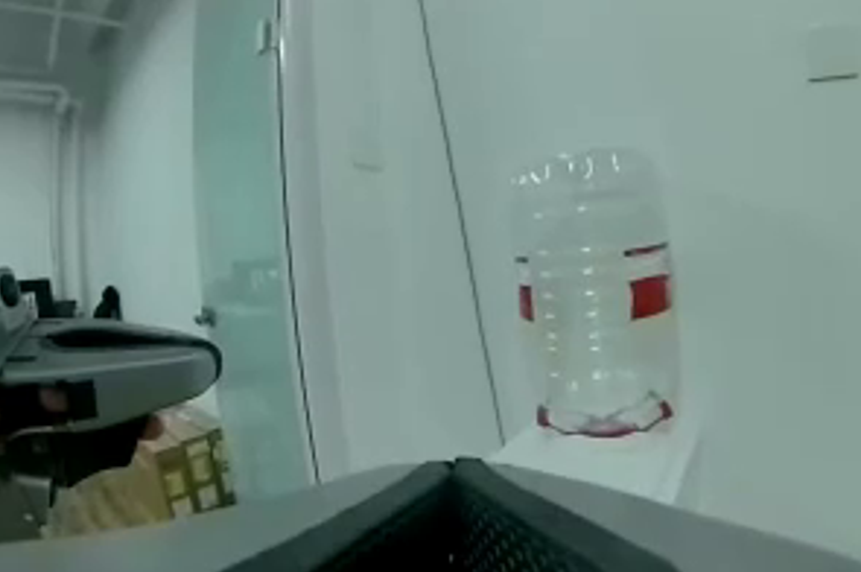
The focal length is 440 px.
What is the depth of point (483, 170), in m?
0.974
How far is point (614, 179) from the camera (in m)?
0.600
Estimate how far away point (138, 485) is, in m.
1.745
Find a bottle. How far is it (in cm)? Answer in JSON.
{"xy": [602, 287], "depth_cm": 60.0}
